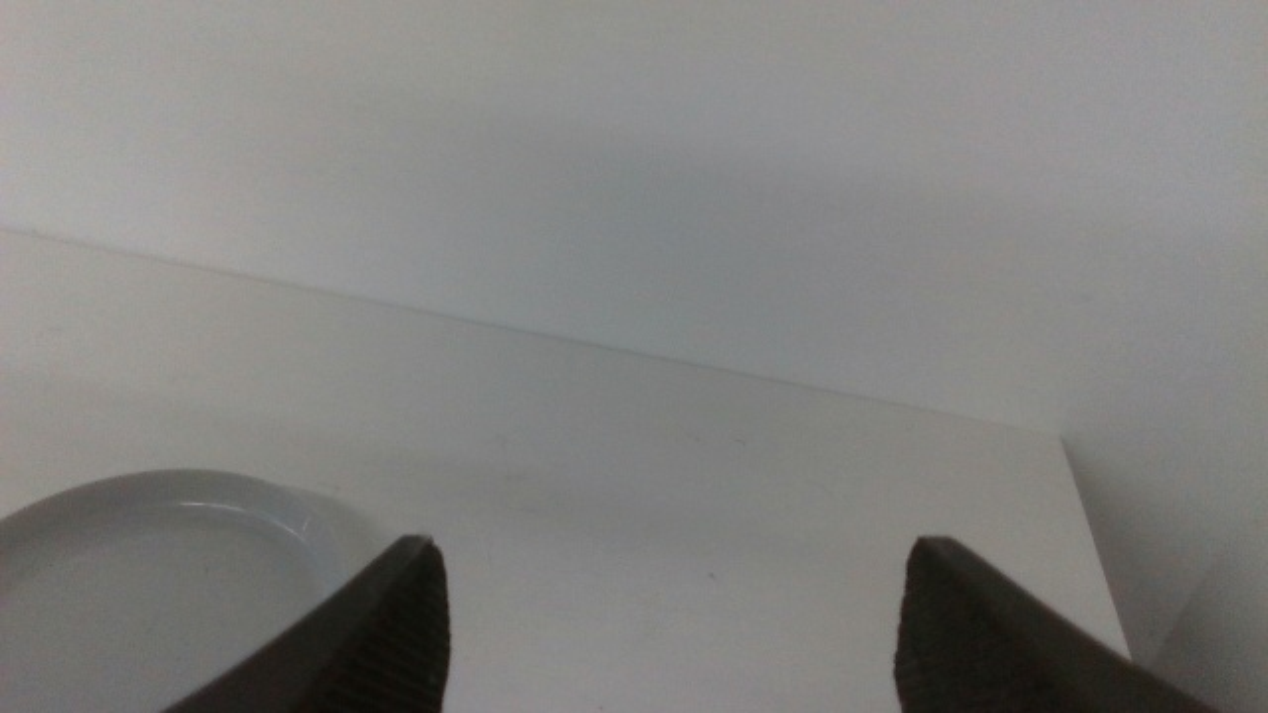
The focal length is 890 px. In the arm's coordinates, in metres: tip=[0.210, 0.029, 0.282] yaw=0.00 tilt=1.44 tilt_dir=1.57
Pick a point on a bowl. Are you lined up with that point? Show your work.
Bowl: at (161, 575)
Spot straight below the gripper: below the picture
Offset right in the picture ≈ -0.234 m
Offset up in the picture ≈ 0.262 m
Picture right, in the arm's axes = (cos(yaw), sin(yaw)) = (cos(0.00), sin(0.00)) = (1.000, 0.000)
Picture up, in the arm's axes = (-sin(yaw), cos(yaw)) = (0.000, 1.000)
Move = offset right × picture right + offset up × picture up = -0.234 × (1.000, 0.000) + 0.262 × (0.000, 1.000) = (-0.234, 0.262) m
Goal = tip + move = (0.210, 0.029) + (-0.234, 0.262) = (-0.024, 0.291) m
Length of the move = √((-0.234)² + 0.262²) = 0.351 m
Lined up (within 0.02 m)? 0.351 ≥ 0.02, so no
